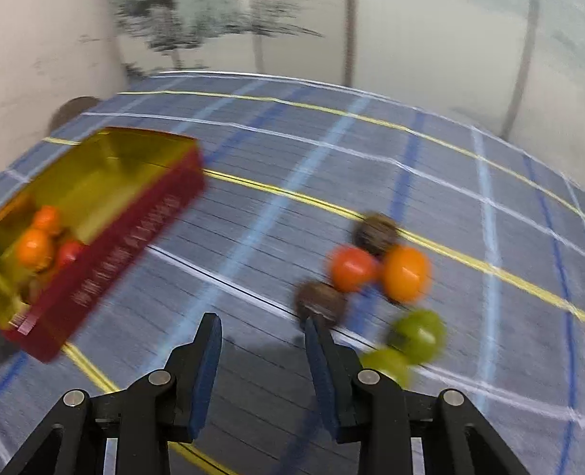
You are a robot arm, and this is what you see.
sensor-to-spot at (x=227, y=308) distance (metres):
0.191
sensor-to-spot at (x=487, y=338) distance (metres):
0.173
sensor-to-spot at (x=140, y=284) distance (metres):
0.201
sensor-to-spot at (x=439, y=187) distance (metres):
0.291
